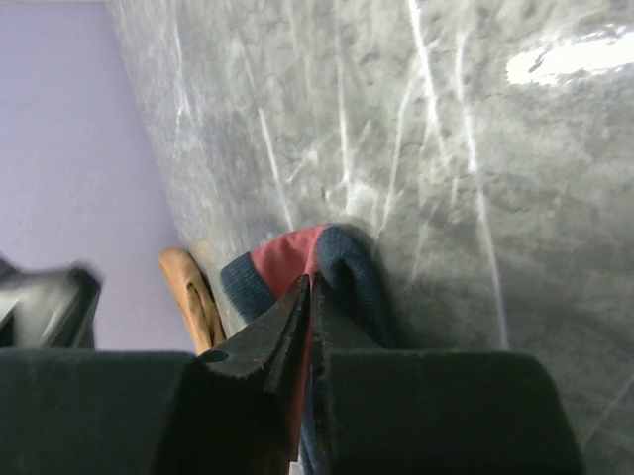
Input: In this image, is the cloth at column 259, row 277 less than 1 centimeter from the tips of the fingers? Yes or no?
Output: no
